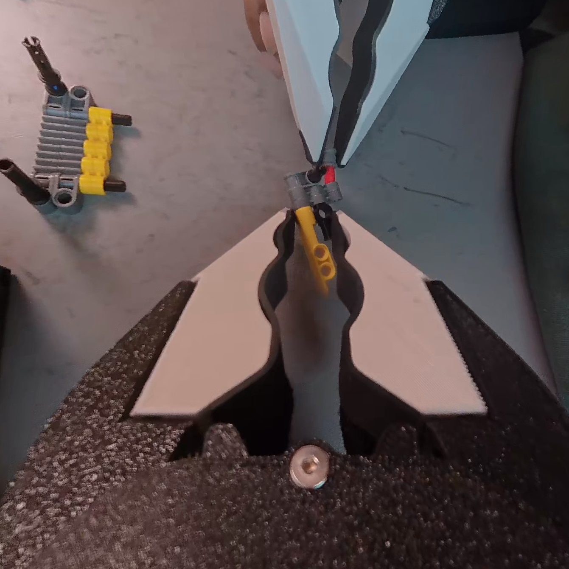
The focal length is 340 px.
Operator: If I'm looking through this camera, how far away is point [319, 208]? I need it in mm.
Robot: 145
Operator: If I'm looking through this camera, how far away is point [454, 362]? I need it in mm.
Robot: 72
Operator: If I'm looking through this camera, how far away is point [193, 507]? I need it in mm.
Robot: 53
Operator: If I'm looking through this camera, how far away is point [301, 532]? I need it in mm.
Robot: 49
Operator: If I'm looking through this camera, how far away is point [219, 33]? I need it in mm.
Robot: 174
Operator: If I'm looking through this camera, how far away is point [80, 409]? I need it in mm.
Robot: 71
